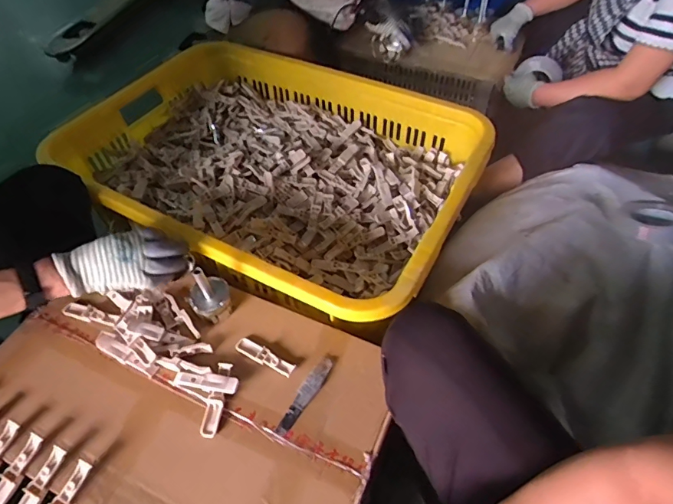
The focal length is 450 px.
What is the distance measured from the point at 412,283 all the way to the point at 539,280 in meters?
0.319

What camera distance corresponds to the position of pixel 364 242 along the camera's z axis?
36.00 inches

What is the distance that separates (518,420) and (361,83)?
2.735ft

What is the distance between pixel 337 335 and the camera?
2.285 ft

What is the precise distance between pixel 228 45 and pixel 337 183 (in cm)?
55.5

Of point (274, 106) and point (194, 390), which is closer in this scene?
point (194, 390)

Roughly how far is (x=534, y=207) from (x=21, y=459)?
100.0 cm

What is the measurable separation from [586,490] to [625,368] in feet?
1.737

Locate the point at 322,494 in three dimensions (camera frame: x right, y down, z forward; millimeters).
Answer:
(-18, 304, 564)

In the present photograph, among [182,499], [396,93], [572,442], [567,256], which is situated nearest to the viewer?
[572,442]

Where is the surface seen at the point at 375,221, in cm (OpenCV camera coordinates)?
(8.1, -6.2, 92.8)

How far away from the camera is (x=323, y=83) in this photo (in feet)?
3.718

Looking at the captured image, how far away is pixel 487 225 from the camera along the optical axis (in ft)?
3.291

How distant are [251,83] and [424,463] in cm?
106.7

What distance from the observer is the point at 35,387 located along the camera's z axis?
657mm

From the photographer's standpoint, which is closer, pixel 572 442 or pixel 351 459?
pixel 572 442

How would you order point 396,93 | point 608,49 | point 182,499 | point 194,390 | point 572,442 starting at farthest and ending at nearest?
1. point 608,49
2. point 396,93
3. point 194,390
4. point 182,499
5. point 572,442

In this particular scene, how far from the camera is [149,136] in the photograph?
3.658ft

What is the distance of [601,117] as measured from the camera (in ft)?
3.240

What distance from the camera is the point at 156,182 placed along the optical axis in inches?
39.38

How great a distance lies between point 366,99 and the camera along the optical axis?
3.572 ft

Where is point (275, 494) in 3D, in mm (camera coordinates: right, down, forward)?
(-76, 304, 565)

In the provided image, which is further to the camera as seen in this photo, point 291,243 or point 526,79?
point 526,79
